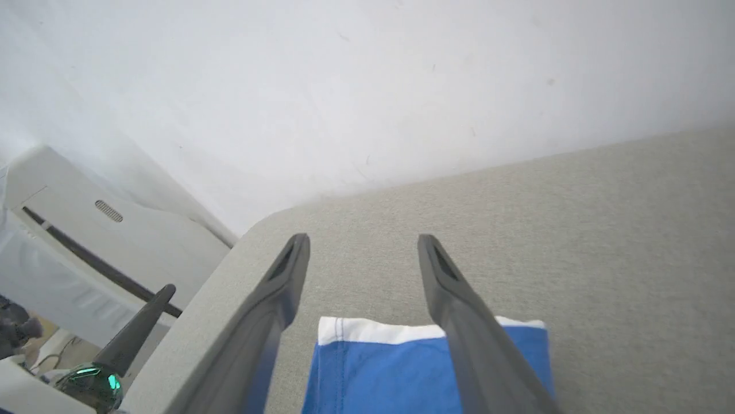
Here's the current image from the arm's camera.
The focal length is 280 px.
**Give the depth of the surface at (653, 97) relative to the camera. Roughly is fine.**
It's 15 in away.

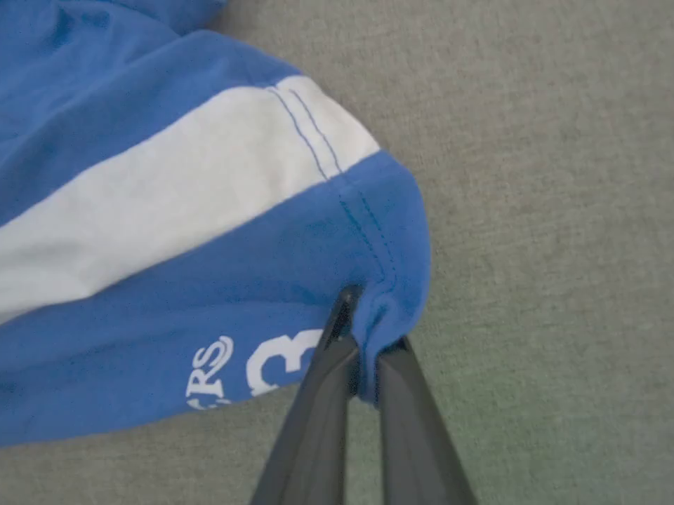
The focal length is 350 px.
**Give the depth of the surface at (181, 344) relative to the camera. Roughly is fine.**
It's 4 in away.

